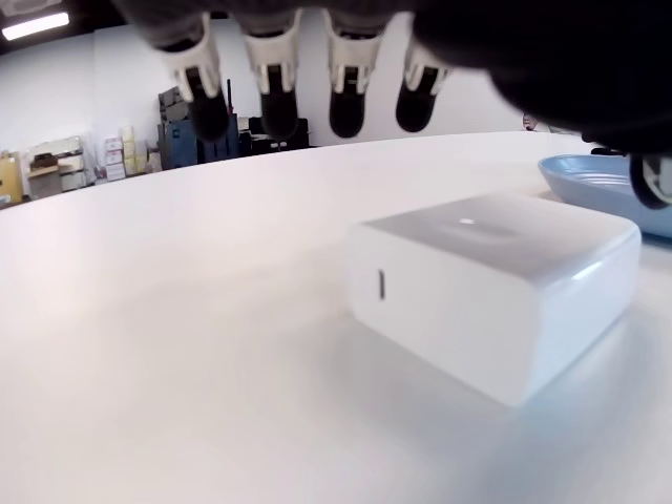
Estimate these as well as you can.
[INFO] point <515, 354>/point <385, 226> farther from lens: point <385, 226>
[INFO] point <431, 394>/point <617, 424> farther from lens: point <431, 394>
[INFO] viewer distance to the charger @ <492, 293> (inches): 3.1
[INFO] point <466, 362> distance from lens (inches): 3.5
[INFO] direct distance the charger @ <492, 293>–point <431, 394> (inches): 1.0
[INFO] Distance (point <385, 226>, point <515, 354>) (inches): 1.8
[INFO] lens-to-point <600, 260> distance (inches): 3.3
